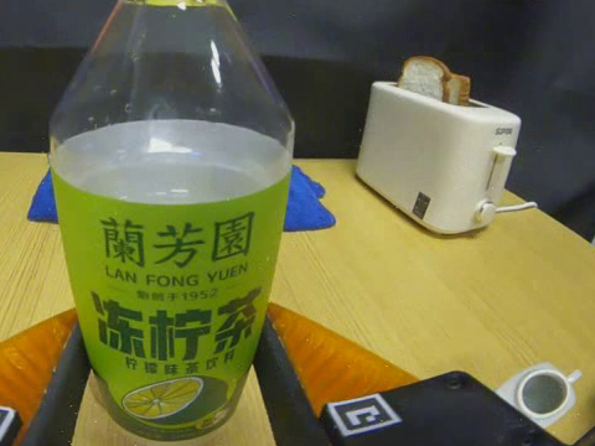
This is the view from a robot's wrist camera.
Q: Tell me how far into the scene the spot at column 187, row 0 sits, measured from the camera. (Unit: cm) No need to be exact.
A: 7cm
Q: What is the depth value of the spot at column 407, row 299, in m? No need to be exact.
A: 0.32m
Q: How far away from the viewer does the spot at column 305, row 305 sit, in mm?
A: 297mm
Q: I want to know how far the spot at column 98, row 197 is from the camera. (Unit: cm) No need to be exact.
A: 7cm
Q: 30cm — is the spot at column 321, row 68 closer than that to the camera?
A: No
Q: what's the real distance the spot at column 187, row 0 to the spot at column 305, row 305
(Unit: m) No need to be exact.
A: 0.26m
